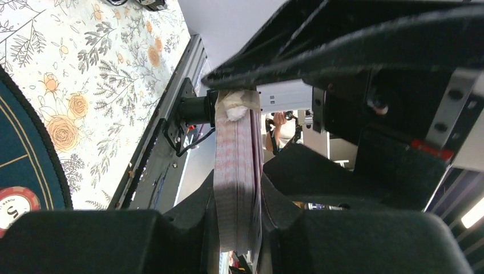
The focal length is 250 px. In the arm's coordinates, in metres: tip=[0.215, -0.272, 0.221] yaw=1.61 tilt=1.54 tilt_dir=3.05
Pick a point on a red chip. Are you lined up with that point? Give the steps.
Red chip: at (19, 200)
Going straight down, the gripper lands at: (239, 170)
Error right in the image: about 0.016 m (as if seen from straight overhead; perspective puts the point's pixel left of the landing spot)
Error up in the image: about 0.000 m
Image right, in the arm's axes = (cos(yaw), sin(yaw)) = (cos(1.61), sin(1.61)) = (-0.039, 0.999)
Image up, in the arm's axes = (-sin(yaw), cos(yaw)) = (-0.999, -0.039)
Move = error right * image right + error up * image up = 0.016 * (-0.039, 0.999) + 0.000 * (-0.999, -0.039) = (-0.001, 0.016) m
Target = tip + move = (0.215, -0.272) + (-0.001, 0.016) = (0.214, -0.256) m
Distance to move = sqrt((-0.001)^2 + 0.016^2) = 0.016 m
Lined up (within 0.02 m)? 0.016 < 0.02, so yes
